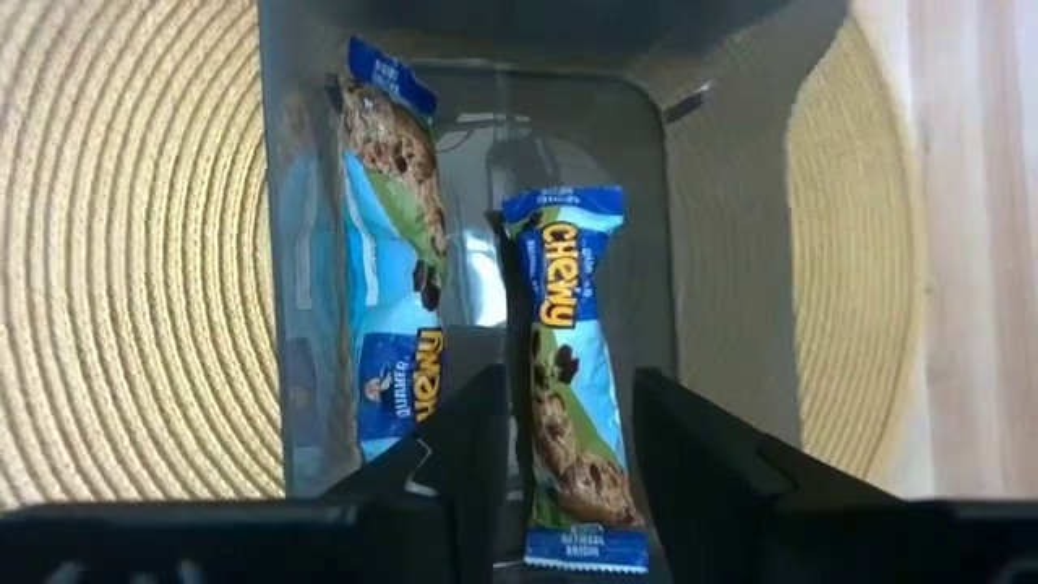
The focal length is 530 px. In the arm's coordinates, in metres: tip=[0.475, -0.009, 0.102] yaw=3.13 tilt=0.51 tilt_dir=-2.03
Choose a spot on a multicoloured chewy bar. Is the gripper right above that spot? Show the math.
Multicoloured chewy bar: pixel (394, 203)
Spot straight below the gripper: (498, 374)
Offset right in the image ~ -0.038 m
Offset up in the image ~ 0.051 m
Image right, in the arm's axes = (cos(yaw), sin(yaw)) = (cos(3.13), sin(3.13)) = (-1.000, 0.012)
Image up, in the arm's axes = (-sin(yaw), cos(yaw)) = (-0.012, -1.000)
Move = offset right * image right + offset up * image up = -0.038 * (-1.000, 0.012) + 0.051 * (-0.012, -1.000) = (0.037, -0.051) m
New position = tip + move = (0.475, -0.009) + (0.037, -0.051) = (0.512, -0.060) m
Distance to move = sqrt(0.037**2 + (-0.051)**2) = 0.063 m
Lined up (within 0.02 m)? 0.063 >= 0.02, so no
